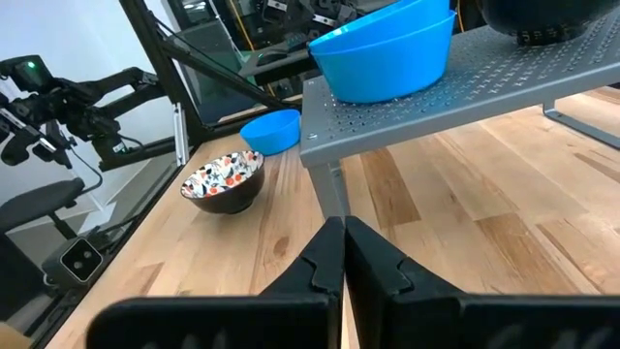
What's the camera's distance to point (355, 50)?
Approximately 223 millimeters
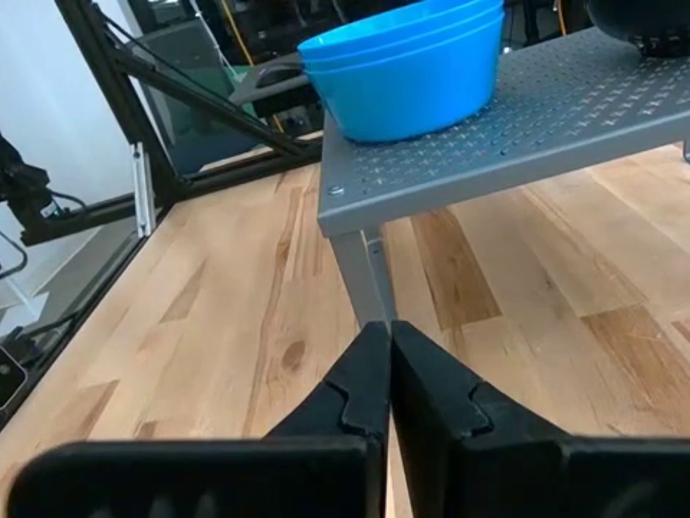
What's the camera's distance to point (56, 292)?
Approximately 2247 millimeters
